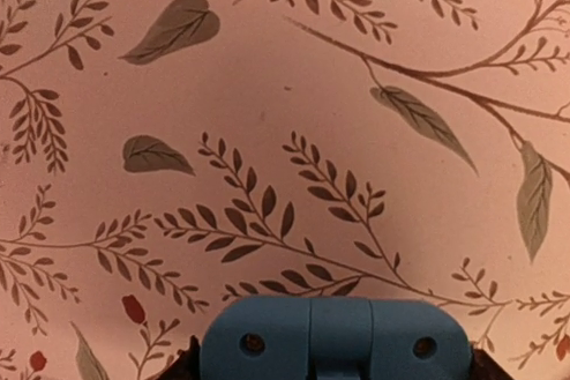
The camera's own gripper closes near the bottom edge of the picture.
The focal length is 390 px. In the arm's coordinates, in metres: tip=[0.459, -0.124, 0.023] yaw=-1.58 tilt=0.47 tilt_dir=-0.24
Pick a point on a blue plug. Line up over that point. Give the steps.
Blue plug: at (334, 374)
Where the gripper would land: (333, 371)
Error right in the picture ≈ 0.000 m
Error up in the picture ≈ 0.003 m
Picture right, in the arm's axes = (cos(yaw), sin(yaw)) = (cos(-1.58), sin(-1.58)) = (-0.009, -1.000)
Picture up, in the arm's axes = (-sin(yaw), cos(yaw)) = (1.000, -0.009)
Move = error right * picture right + error up * picture up = 0.000 * (-0.009, -1.000) + 0.003 * (1.000, -0.009) = (0.003, 0.000) m
Goal = tip + move = (0.459, -0.124) + (0.003, 0.000) = (0.462, -0.124) m
Distance to move = sqrt(0.003^2 + 0.000^2) = 0.003 m
Lined up already (within 0.02 m)? 0.003 < 0.02, so yes
